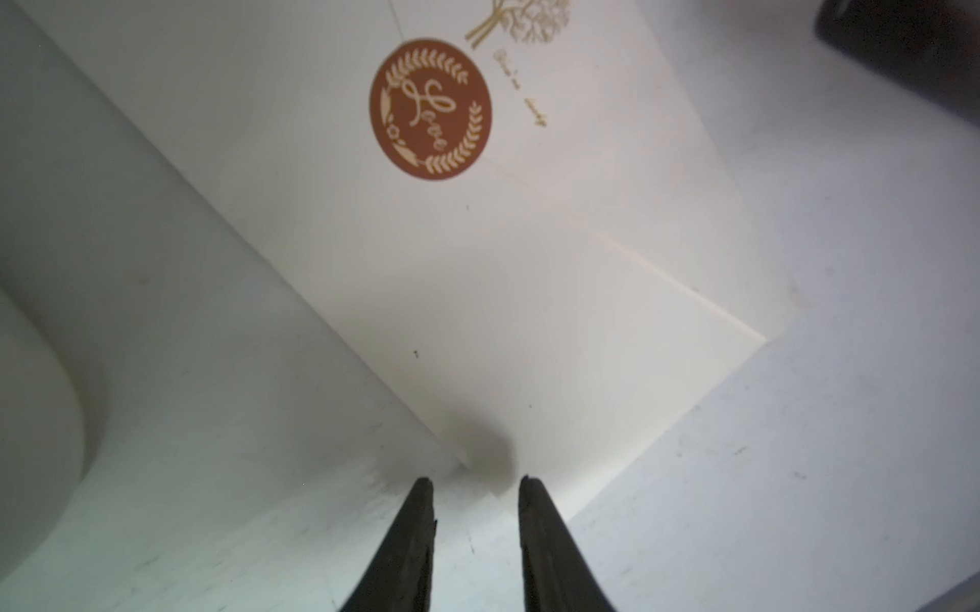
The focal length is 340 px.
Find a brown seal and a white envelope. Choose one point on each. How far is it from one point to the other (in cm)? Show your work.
Brown seal: at (430, 94), depth ≈ 8.5 cm
White envelope: at (553, 291), depth ≈ 9.7 cm
Gap in the image plane ≈ 5.6 cm
Depth gap = 9.7 - 8.5 = 1.2 cm
Distance = sqrt(gap in the image plane^2 + depth gap^2) = sqrt(5.6^2 + 1.2^2) = 5.7 cm
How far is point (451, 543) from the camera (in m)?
0.110
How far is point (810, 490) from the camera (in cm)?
12.1
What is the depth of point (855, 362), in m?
0.113
